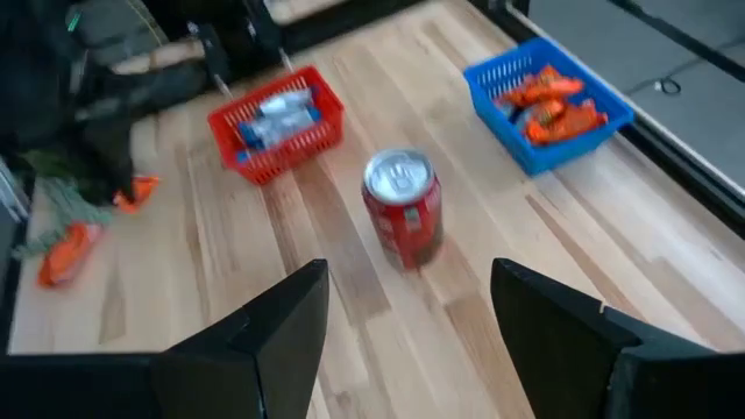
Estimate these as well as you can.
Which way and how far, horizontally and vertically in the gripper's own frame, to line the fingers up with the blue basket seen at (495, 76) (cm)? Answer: Go 12.9 cm to the right and 4.6 cm up.
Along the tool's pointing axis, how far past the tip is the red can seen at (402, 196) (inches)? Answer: 7.0 in or so.
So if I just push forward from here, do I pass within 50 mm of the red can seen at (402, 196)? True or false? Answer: true
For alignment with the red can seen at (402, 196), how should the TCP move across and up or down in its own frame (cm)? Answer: The alignment correction needed for the red can seen at (402, 196) in gripper coordinates is 0.6 cm to the right and 3.6 cm down.
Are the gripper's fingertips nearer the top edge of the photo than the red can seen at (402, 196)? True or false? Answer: False.
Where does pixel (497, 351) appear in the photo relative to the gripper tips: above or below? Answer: In the photo, pixel (497, 351) is below the gripper tips.
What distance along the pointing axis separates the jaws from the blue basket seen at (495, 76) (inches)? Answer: Looks like 15.6 in.
